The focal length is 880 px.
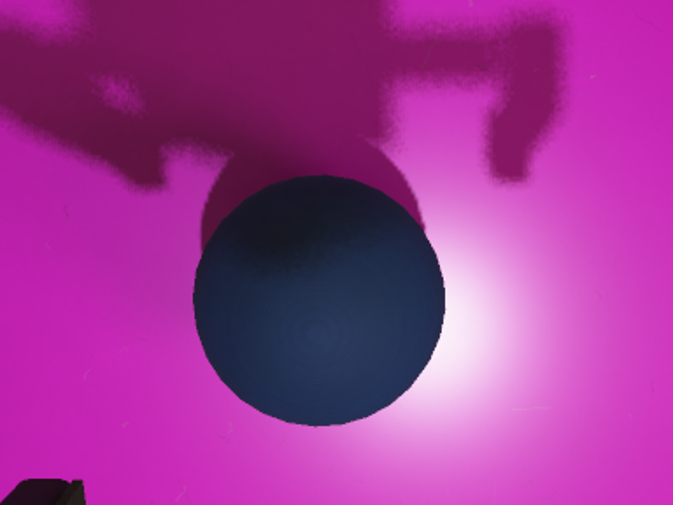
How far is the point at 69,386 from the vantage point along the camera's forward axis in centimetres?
27.7

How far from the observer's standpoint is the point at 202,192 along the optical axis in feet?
0.870

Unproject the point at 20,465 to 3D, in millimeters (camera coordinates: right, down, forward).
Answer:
(-99, 67, 282)

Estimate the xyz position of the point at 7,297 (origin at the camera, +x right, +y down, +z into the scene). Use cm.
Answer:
(-9.8, 1.4, 27.2)

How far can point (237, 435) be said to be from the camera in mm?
279

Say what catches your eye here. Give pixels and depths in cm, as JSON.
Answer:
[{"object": "ball", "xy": [319, 300], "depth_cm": 20.2}]

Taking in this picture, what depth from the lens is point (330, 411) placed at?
215 millimetres

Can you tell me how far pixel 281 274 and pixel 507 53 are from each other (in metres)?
0.102

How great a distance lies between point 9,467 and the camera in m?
0.282

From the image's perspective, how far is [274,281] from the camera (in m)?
0.205

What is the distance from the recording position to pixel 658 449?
10.88 inches

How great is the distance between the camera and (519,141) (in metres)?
0.260

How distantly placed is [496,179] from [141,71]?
108 mm

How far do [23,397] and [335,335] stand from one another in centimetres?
12.4
